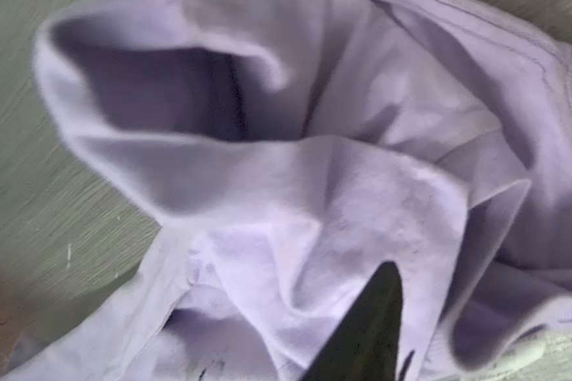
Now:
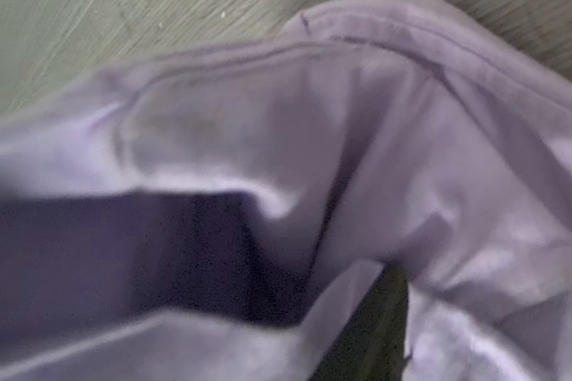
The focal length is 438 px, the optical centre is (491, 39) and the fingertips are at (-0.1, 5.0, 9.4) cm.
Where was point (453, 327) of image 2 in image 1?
[401, 166]
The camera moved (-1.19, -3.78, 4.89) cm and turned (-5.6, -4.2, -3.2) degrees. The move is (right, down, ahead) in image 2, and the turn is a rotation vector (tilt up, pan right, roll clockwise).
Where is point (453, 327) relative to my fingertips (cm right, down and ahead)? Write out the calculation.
In image 1: (401, 166)
Lens distortion: small
Without the rotation = (401, 166) rotated by (5.6, 4.2, 3.2) degrees = (430, 115)
Shift in y = 115 - 327 = -212 px
Pixels from centre = 115 - 39 = 76 px
Depth = (focal length * move down - pixels from centre * move ahead) / shift = (438 * (-3.78) - 76 * 4.89) / (-212) = (-1655.64 - 371.64) / (-212) = -2027.28 / (-212) = 9.6 cm
Right of the camera: about -0.8 cm
Down from the camera: about 5.9 cm
Offset = (right, down, depth) - fingertips = (-0.8, 5.9, 9.6) - (-0.1, 5.0, 9.4) = (-0.7, 0.9, 0.2) cm
Between the fingers? yes
